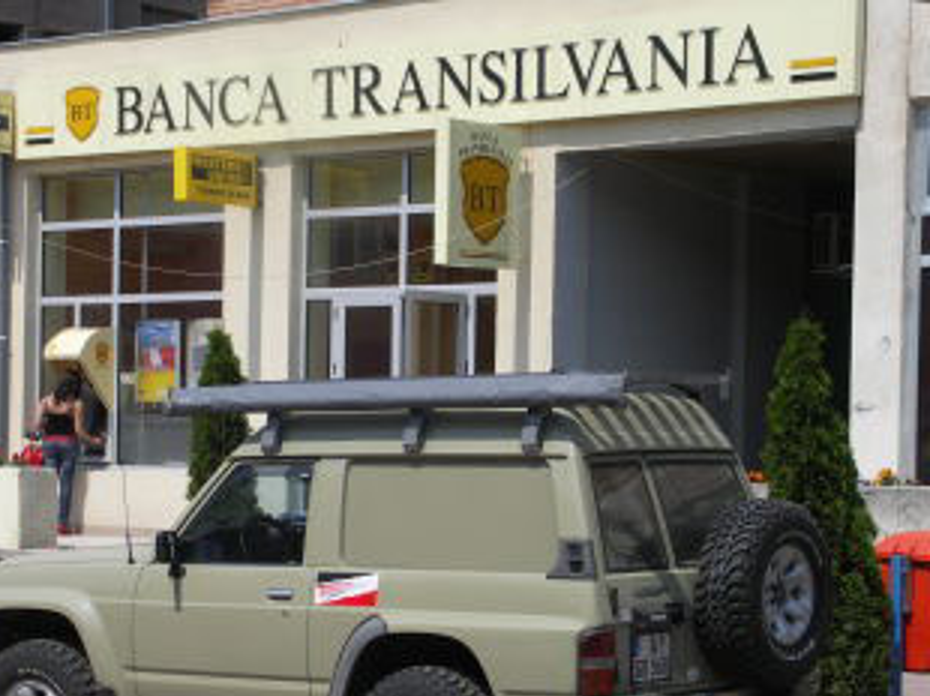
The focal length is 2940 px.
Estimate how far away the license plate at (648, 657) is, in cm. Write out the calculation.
Endpoints: (650, 632), (650, 683)
Physical size ≈ 22.1 cm
Size in the image = 683 − 632 = 51 px
Distance = focal length × physical size ÷ size in the image = 2940 × 22.1 ÷ 51 = 1274.0 cm
